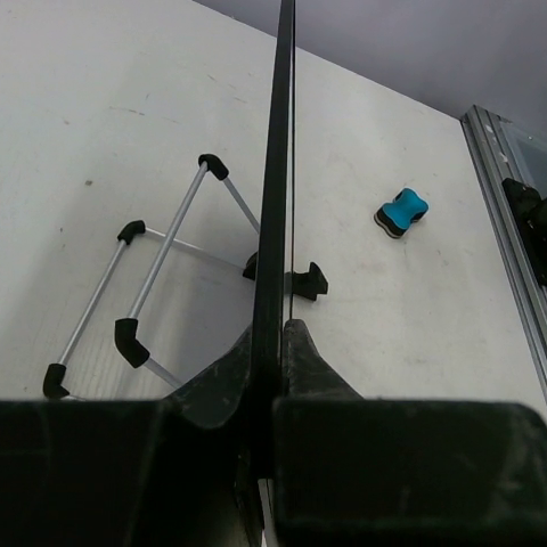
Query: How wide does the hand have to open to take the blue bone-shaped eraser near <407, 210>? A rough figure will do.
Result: 3 cm.
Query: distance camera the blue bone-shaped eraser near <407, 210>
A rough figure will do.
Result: 51 cm.
